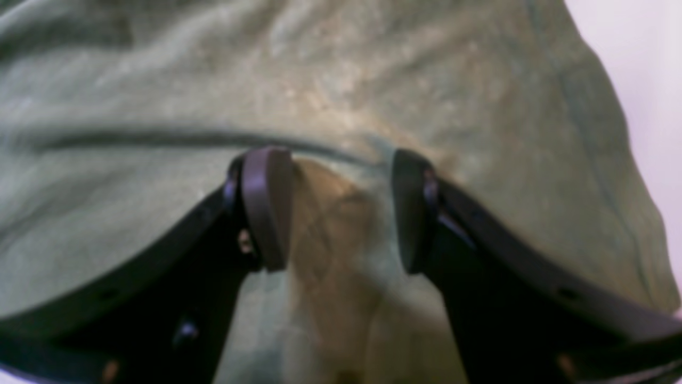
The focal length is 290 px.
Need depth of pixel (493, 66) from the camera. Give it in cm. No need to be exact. 11 cm
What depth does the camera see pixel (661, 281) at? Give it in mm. 105 mm
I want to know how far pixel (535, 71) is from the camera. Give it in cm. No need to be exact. 11 cm
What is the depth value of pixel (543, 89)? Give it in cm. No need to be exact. 11 cm
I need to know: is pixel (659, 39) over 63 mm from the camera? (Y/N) Y
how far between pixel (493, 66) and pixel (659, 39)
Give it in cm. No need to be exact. 8 cm
